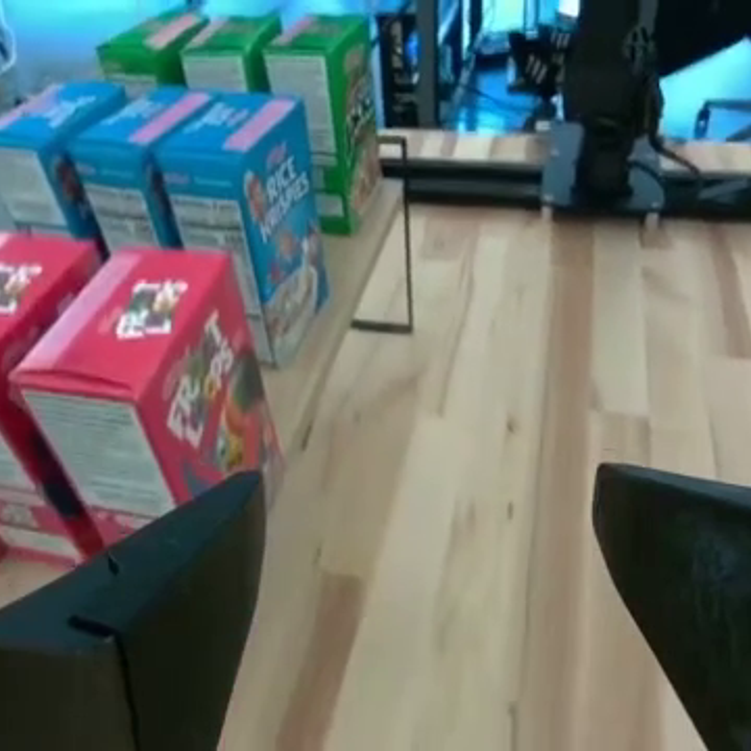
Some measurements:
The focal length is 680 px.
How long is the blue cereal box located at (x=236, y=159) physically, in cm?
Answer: about 13.2cm
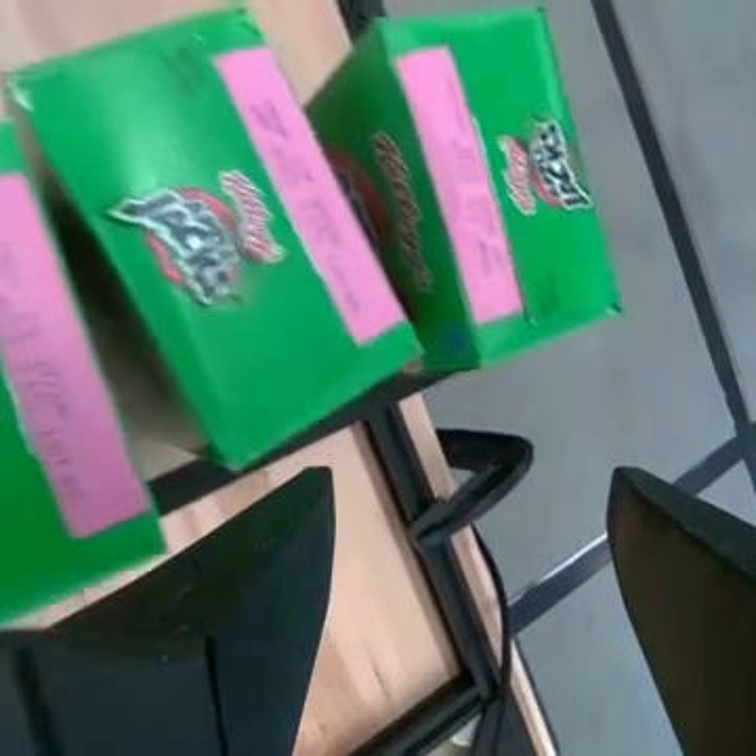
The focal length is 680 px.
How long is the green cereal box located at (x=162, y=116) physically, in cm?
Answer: about 6.8cm
